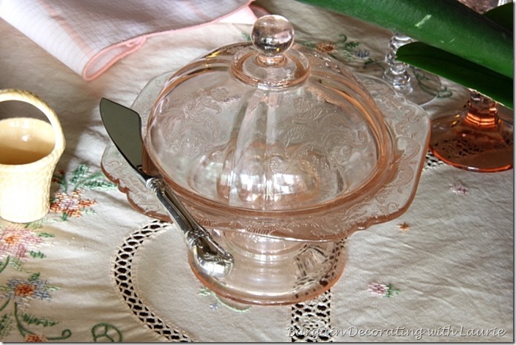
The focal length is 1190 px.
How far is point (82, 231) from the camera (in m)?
0.74
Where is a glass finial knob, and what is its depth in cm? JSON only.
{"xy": [272, 38], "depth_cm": 68.5}
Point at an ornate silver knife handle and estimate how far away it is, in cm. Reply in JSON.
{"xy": [193, 232], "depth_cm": 63.3}
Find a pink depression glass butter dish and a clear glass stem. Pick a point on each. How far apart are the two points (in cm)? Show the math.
Pink depression glass butter dish: pixel (283, 158), depth ≈ 69.8 cm
Clear glass stem: pixel (397, 67), depth ≈ 91.2 cm
Gap in the image plane ≈ 11.7 cm
Depth gap = 91.2 - 69.8 = 21.4 cm
Distance = √(gap in the image plane² + depth gap²) = √(11.7² + 21.4²) = 24.4 cm
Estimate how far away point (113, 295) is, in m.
0.70
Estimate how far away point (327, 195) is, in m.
0.69
